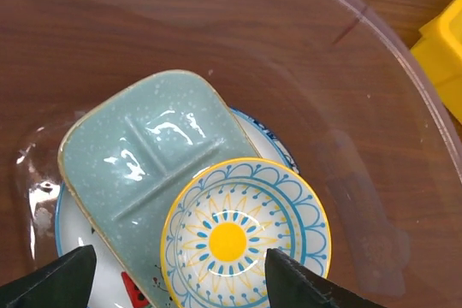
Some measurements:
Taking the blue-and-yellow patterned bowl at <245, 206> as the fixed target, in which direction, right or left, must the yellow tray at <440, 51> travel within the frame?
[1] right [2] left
2
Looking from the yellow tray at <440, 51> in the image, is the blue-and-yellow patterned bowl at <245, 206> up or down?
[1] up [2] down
2
